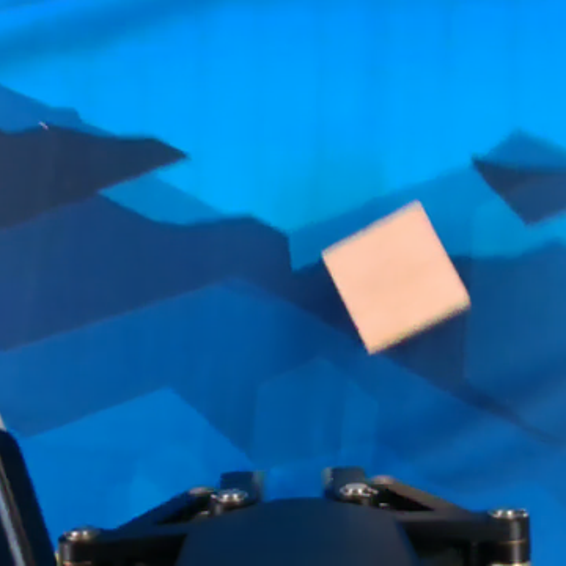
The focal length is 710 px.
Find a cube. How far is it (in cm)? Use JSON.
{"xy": [395, 275], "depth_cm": 38.4}
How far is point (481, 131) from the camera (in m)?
0.436
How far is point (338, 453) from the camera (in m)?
0.440
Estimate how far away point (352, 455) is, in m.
0.439
